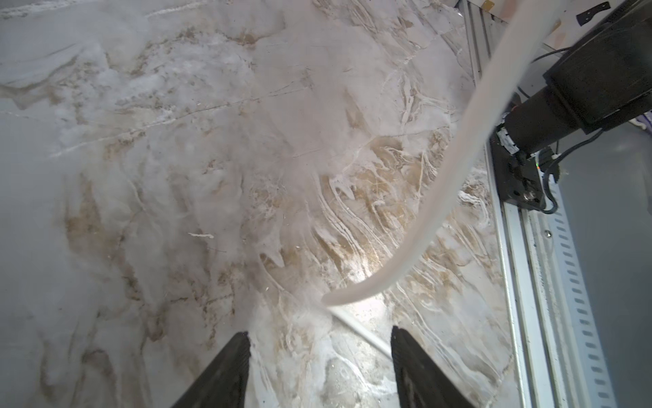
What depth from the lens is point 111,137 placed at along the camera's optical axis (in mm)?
183

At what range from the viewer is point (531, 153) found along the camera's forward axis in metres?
0.31

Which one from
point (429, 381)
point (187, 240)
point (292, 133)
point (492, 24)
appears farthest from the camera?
point (492, 24)

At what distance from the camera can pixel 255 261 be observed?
0.18m

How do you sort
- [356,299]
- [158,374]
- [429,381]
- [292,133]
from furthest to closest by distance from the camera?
[292,133], [356,299], [158,374], [429,381]

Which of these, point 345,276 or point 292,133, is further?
point 292,133

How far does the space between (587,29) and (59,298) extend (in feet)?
2.87

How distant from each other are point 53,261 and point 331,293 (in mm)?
192

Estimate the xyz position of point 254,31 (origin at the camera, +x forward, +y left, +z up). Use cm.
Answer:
(26.6, 7.9, 19.7)

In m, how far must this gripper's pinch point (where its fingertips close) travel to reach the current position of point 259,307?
0.10

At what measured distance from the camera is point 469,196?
28.2cm

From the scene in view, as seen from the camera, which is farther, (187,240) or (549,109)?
(549,109)

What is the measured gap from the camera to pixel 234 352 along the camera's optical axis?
0.08 m

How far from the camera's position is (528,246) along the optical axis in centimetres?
28.7

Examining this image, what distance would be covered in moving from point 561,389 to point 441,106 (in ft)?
1.08

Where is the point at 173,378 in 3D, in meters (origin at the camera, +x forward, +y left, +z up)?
(0.147, 0.096, -0.100)

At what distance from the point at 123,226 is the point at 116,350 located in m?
0.08

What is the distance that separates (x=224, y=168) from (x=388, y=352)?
205 millimetres

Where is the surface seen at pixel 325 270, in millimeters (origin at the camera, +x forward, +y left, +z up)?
(199, -3, -48)

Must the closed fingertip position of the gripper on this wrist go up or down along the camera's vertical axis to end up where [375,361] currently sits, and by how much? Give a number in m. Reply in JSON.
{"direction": "down", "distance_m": 0.063}

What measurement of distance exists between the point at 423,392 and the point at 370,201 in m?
0.18

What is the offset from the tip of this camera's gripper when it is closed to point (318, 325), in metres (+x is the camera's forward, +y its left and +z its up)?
(0.088, 0.003, -0.034)

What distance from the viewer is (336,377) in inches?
6.89

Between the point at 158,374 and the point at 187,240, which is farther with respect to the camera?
the point at 187,240

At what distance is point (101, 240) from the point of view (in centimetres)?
16.0

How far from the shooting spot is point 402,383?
83 mm

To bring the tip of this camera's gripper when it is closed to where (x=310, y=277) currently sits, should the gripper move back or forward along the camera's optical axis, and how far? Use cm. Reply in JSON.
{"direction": "forward", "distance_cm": 9.9}
